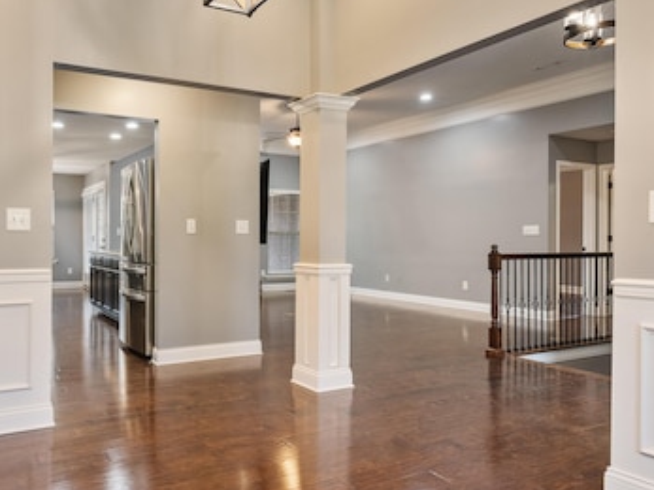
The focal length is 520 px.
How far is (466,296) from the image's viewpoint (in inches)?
325

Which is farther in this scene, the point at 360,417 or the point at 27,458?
the point at 360,417

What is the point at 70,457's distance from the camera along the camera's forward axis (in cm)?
241

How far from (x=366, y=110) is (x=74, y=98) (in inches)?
198

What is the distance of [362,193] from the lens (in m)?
9.99

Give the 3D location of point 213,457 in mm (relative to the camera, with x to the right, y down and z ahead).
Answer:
(-575, 1052, 2547)

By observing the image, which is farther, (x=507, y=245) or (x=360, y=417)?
(x=507, y=245)

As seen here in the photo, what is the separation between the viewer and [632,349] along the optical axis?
2.44 metres

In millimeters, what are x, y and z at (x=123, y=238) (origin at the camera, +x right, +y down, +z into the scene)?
(-2109, -68, 5053)

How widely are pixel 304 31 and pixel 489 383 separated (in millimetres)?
2989

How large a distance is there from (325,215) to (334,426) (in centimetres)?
147

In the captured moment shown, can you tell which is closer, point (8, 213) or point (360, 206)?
point (8, 213)

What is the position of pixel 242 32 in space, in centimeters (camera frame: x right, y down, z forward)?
(-60, -147, 351)

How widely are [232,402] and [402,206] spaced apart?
20.9ft

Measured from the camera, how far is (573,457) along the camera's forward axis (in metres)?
2.93

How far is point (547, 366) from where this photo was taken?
196 inches

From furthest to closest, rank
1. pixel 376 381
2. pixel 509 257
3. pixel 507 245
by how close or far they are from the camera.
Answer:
1. pixel 507 245
2. pixel 509 257
3. pixel 376 381

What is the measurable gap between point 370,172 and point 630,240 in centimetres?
756

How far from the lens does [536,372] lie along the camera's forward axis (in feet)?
15.6

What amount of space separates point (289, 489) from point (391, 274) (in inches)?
288

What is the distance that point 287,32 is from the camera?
12.3 ft

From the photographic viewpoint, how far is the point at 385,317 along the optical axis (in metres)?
7.52

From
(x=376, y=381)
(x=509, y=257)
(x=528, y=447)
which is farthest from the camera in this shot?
(x=509, y=257)
